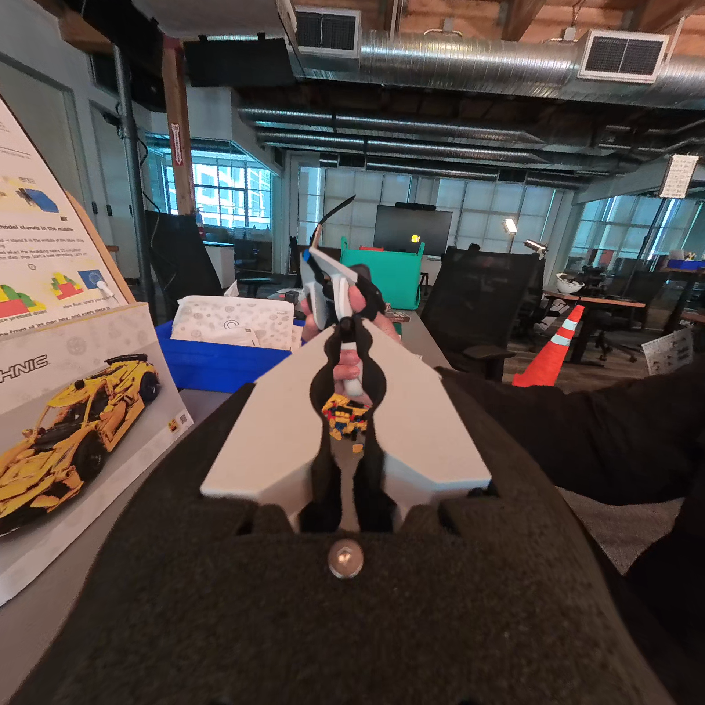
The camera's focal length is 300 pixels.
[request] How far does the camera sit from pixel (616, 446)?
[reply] 35.3 cm
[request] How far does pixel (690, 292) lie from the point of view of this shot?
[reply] 333.8 cm
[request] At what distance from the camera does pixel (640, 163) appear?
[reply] 487.3 cm
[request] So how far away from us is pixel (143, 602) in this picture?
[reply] 4.5 cm
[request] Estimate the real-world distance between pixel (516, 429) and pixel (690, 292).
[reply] 472.5 cm
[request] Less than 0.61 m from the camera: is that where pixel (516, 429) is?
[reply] yes
